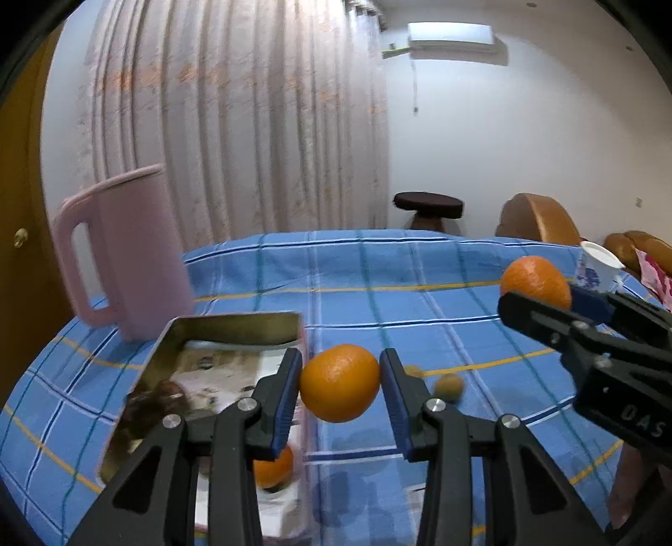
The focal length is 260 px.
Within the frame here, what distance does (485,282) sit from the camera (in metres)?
0.37

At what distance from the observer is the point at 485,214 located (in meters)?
2.21

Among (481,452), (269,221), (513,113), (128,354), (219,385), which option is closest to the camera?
(481,452)

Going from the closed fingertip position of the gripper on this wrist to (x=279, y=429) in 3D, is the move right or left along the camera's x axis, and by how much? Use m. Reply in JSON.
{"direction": "left", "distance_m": 0.018}

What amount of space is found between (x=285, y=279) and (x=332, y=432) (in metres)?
0.24

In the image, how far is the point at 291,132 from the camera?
3.788ft

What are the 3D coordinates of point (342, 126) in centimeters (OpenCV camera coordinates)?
(3.1, -119.1, 161.8)

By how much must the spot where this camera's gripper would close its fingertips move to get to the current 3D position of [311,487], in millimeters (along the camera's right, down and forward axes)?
(-19, 103, 10)

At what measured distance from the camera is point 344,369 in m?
0.10

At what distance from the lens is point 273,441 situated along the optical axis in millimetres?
66

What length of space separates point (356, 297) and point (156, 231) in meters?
0.28

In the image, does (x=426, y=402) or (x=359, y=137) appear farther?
(x=359, y=137)

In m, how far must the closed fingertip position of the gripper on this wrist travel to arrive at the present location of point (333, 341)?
0.15

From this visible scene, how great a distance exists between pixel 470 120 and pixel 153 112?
8.146 ft

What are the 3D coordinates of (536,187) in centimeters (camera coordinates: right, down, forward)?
(193.5, -99.9, 182.7)

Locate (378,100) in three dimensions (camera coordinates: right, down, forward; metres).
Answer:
(0.371, -1.742, 1.888)

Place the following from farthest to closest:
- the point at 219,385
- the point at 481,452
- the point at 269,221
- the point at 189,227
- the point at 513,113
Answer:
the point at 513,113
the point at 269,221
the point at 189,227
the point at 219,385
the point at 481,452

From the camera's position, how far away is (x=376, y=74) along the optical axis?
1.72 metres

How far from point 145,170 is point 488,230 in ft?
8.98

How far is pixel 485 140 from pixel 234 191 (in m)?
2.25

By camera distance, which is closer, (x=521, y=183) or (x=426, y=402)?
(x=426, y=402)

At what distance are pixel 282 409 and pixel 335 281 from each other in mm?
300

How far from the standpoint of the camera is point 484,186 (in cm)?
209.0

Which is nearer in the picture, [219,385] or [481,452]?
[481,452]

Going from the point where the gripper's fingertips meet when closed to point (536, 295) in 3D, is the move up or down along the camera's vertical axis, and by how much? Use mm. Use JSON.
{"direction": "up", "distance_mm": 32}

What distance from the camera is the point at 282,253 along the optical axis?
0.38 meters

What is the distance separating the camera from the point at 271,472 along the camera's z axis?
12.8 cm
